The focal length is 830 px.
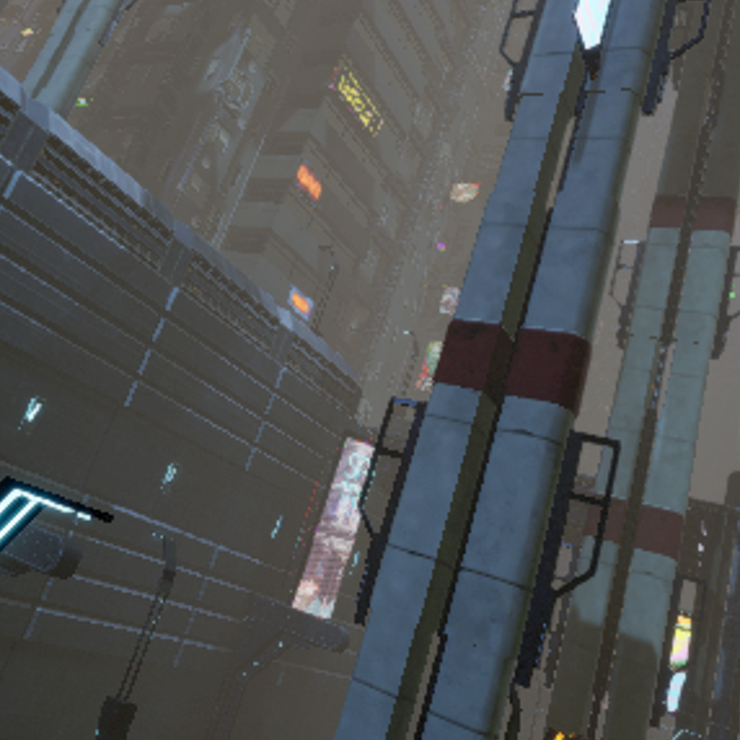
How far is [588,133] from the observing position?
1373 centimetres

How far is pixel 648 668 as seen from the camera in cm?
2063

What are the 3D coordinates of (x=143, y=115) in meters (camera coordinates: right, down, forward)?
(-10.92, -12.31, 37.85)

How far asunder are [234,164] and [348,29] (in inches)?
411

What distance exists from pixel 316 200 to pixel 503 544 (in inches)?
1374

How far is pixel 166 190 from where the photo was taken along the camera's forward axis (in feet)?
121

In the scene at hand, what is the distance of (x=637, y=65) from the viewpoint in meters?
13.8

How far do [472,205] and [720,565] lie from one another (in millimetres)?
45306

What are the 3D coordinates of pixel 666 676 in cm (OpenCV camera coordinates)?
(669, 682, 2068)

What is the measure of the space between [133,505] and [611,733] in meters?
13.0

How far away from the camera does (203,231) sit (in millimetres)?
41620

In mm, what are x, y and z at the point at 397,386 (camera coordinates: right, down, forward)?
(1836, 892, 61955)

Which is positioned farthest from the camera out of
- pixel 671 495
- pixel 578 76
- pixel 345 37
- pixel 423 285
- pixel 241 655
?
pixel 423 285

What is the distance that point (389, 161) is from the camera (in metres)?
50.4

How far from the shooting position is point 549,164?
14.3 metres

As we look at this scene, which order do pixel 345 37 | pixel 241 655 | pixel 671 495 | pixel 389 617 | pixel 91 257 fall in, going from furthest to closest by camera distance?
1. pixel 345 37
2. pixel 241 655
3. pixel 671 495
4. pixel 91 257
5. pixel 389 617

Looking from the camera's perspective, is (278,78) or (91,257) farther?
(278,78)

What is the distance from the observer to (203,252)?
80.4ft

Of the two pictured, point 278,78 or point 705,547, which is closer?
point 705,547

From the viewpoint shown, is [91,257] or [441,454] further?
[91,257]

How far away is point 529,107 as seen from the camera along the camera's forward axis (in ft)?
47.4

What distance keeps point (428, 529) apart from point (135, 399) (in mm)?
12295

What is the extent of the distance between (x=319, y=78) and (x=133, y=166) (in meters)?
13.0
